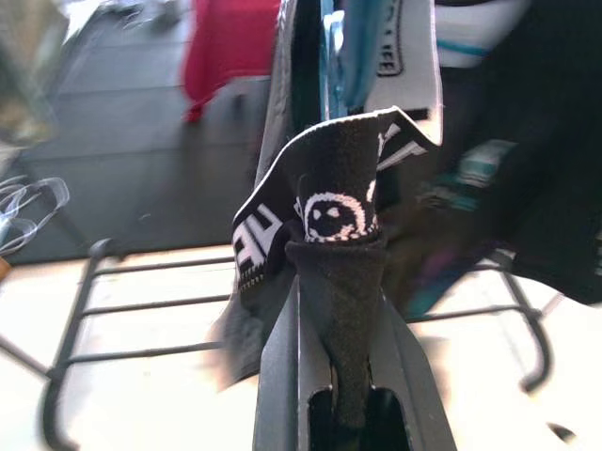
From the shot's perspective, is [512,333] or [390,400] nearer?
[390,400]

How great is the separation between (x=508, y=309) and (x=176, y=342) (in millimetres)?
745

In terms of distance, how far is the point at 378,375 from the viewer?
0.235 ft

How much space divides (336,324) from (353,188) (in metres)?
0.026

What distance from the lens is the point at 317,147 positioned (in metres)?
0.069

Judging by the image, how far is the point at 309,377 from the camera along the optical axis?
0.067 metres

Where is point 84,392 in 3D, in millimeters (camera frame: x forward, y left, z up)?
(749, 430, -340)

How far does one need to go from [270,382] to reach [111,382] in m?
0.846

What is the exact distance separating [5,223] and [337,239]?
1.284 m

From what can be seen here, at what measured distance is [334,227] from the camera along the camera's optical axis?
0.073 m

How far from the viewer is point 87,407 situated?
733mm

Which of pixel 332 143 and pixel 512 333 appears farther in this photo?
pixel 512 333

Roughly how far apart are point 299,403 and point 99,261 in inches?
38.72

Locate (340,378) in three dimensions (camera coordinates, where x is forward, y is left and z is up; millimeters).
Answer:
(73, -8, -30)

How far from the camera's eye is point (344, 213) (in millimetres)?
73

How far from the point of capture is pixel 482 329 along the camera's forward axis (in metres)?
0.833

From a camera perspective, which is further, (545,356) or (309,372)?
(545,356)

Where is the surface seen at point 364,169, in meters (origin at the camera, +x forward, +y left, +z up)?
(0.071, -0.012, 0.010)

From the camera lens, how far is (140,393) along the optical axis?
0.755 metres

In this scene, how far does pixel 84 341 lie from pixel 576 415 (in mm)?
998

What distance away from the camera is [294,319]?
7.3 centimetres
